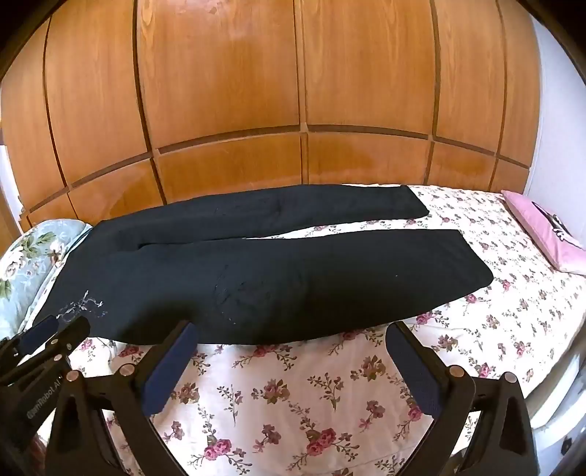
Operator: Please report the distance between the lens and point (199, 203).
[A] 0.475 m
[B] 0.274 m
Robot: [A] 0.475 m
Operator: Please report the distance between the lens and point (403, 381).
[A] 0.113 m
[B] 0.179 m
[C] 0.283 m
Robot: [B] 0.179 m
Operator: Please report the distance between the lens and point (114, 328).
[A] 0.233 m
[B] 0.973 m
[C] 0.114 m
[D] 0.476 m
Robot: [A] 0.233 m
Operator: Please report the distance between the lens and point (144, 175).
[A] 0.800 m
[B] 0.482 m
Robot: [B] 0.482 m
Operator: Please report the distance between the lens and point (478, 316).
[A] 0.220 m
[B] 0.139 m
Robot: [A] 0.220 m
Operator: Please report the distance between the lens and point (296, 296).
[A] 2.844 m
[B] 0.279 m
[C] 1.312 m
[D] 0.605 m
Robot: [B] 0.279 m
